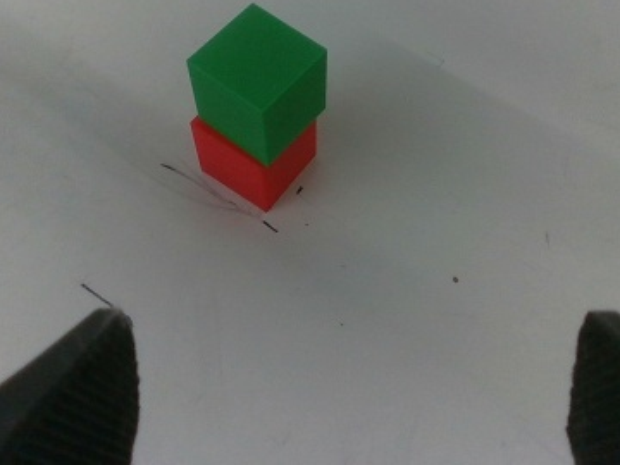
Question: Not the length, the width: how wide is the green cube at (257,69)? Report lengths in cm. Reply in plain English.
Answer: The green cube at (257,69) is roughly 6.7 cm across.

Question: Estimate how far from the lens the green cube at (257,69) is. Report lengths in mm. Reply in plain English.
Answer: The distance between the lens and the green cube at (257,69) is 373 mm.

